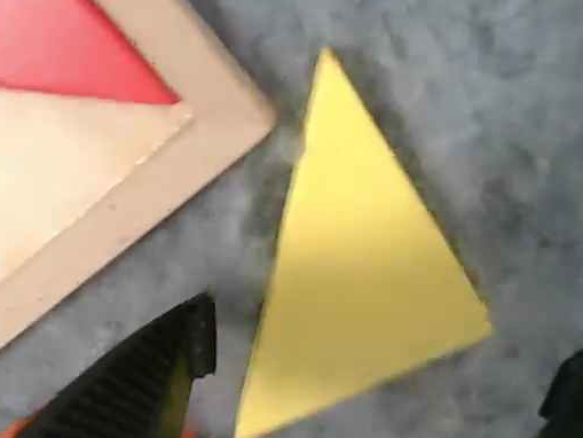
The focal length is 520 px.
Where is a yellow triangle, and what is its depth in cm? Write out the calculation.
Pixel: (359, 287)
Edge pixels: (278, 245), (474, 290)
Span in the image = √((474 − 278)² + (290 − 245)²) = 201 px
Physical span ≈ 4.1 cm
Depth = focal length × physical span / span in the image = 520 × 4.1 / 201 = 10.6 cm
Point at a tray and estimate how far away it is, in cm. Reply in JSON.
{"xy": [107, 229], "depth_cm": 10.0}
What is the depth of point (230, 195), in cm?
10.6
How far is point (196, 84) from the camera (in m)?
0.09
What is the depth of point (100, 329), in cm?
12.3
